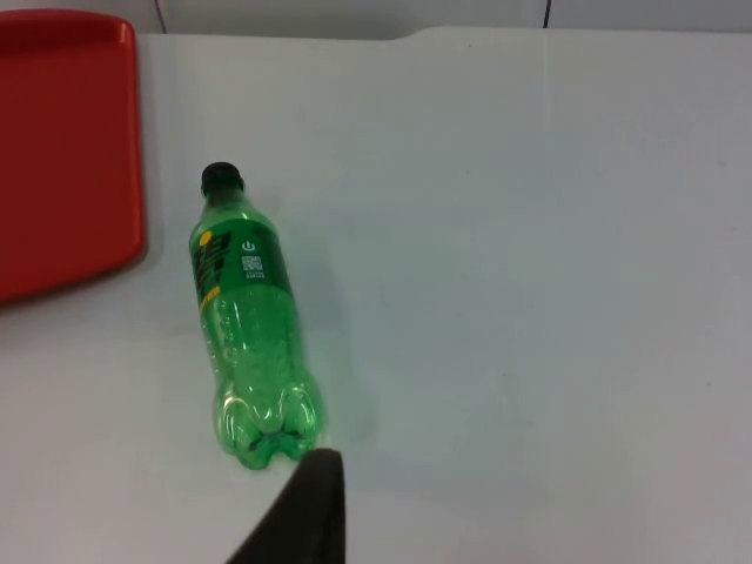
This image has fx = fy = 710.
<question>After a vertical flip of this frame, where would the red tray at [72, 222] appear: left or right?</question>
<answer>left</answer>
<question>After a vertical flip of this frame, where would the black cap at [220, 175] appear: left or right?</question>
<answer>left</answer>
